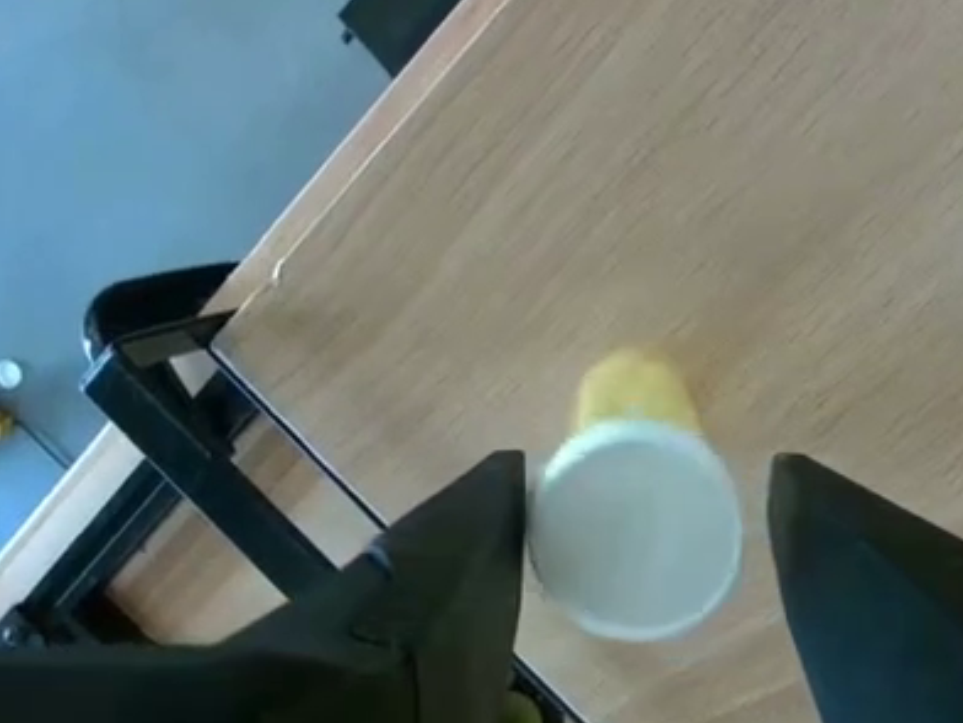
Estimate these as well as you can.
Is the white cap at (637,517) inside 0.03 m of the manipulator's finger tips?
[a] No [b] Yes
b
